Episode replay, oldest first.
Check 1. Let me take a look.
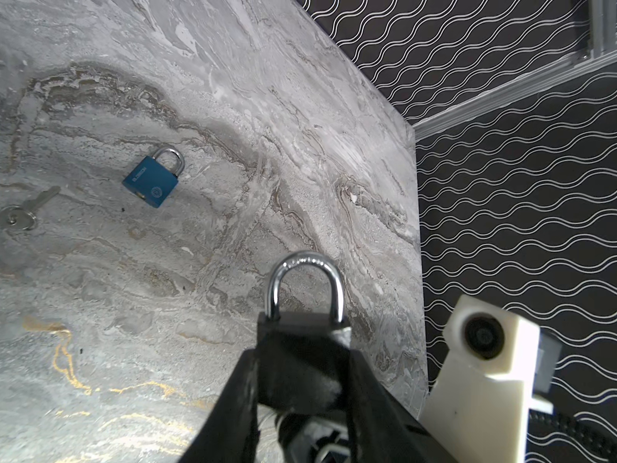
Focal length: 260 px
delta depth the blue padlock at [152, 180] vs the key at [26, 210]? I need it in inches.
2.1
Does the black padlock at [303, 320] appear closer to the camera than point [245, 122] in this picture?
yes
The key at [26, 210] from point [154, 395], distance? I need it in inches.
7.1
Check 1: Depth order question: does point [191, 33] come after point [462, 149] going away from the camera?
no
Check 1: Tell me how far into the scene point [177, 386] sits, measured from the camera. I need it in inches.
10.3
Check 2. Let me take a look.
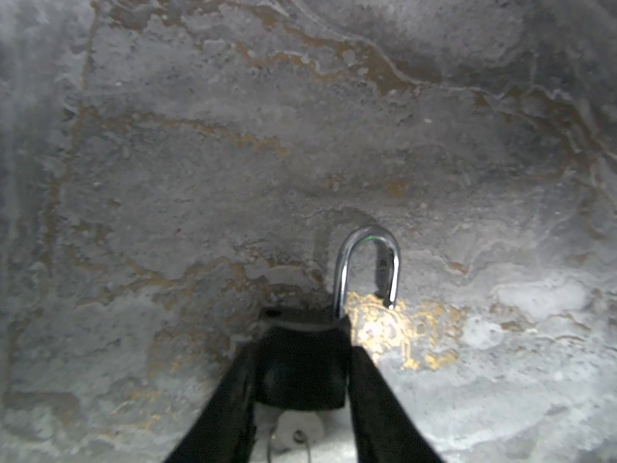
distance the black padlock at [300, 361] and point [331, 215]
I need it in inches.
1.9
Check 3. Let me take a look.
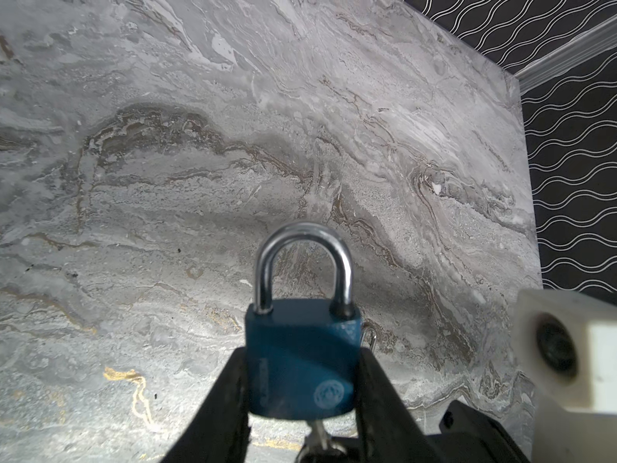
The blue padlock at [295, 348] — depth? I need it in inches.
3.2
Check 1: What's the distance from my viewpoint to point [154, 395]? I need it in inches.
9.7
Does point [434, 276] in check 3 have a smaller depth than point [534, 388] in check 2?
no
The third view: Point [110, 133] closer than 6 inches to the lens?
no
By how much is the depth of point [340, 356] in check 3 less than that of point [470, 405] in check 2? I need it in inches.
1.0
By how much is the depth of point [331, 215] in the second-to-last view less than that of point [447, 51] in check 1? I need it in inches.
19.1
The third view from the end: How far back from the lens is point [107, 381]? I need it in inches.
8.9
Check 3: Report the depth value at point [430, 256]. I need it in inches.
15.5
